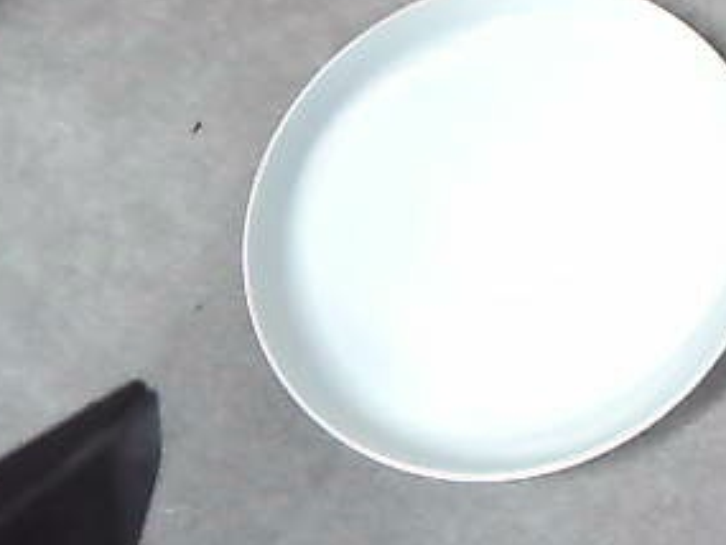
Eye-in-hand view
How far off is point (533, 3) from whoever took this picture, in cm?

42.1

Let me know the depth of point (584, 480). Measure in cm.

36.8

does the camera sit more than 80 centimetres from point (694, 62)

no

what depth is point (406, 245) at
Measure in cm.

41.4

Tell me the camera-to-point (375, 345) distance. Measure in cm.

40.4

